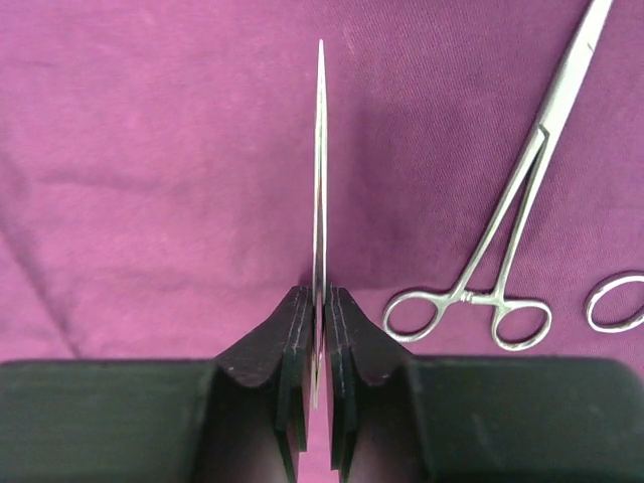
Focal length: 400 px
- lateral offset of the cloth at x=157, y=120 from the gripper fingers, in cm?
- Maybe 4.7 cm left.
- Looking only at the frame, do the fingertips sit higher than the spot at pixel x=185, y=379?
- Yes.
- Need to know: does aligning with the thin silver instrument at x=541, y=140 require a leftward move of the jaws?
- no
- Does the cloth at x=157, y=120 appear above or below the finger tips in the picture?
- In the picture, the cloth at x=157, y=120 is above the finger tips.
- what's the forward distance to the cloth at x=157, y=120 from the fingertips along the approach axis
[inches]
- 1.0 in ahead.
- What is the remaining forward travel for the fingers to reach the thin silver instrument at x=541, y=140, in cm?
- Close to 1.9 cm.
